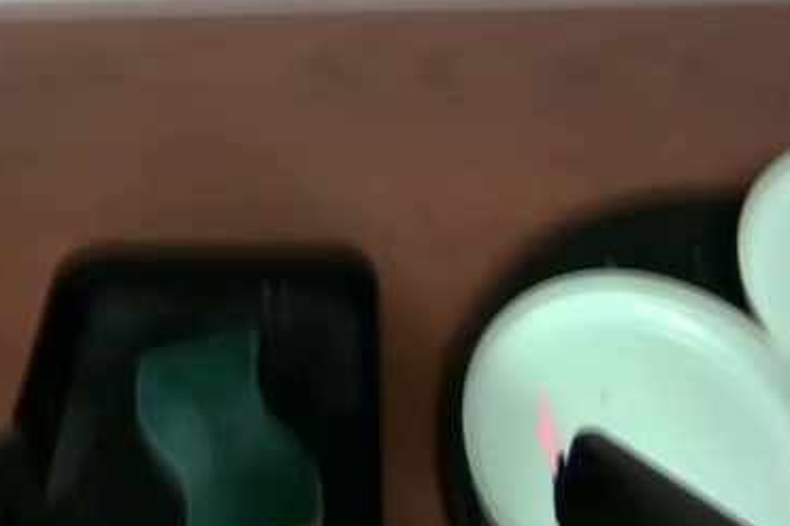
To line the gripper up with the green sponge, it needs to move 3 cm left.
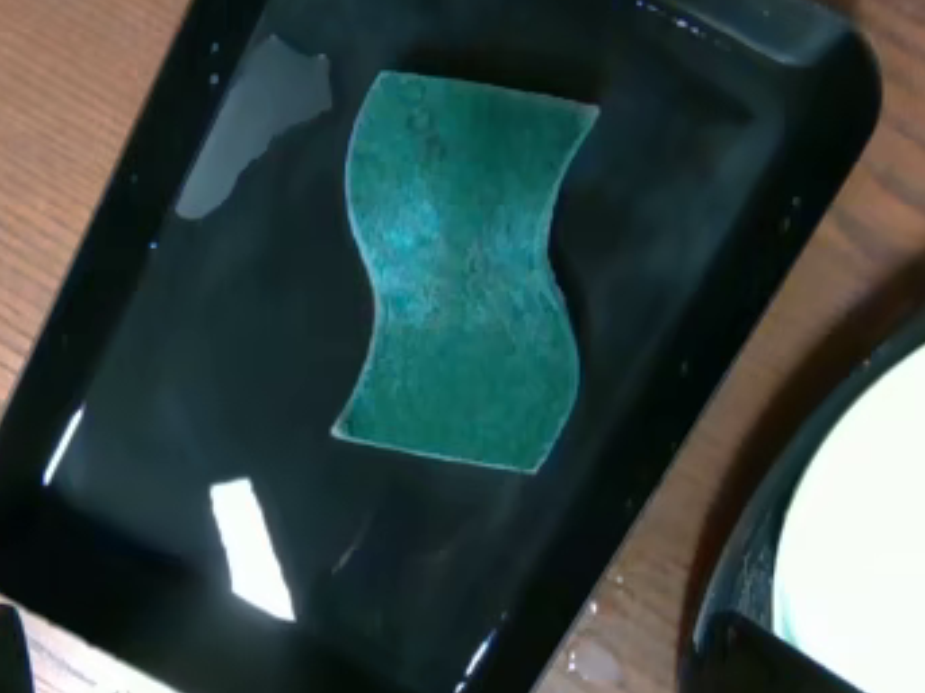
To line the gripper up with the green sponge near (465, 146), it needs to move 3 cm right.
